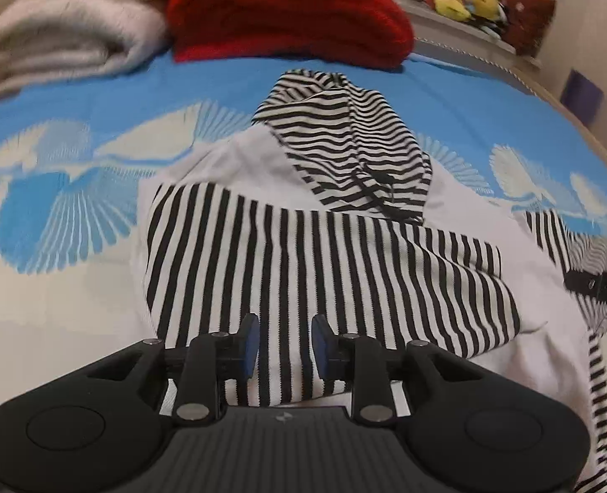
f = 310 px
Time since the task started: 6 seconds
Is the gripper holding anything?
No, its jaws are open and nothing is gripped between them.
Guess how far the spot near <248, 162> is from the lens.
0.331 metres
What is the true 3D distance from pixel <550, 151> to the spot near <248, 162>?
0.741 metres
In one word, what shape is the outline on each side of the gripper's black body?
Oval
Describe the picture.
An open black gripper with blue fingertips is over a black-and-white striped garment with white parts, lying on a blue and cream patterned bed cover with a red and a whitish fabric bundle behind it.
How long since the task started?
6 seconds
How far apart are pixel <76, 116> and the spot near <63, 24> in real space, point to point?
0.285 metres
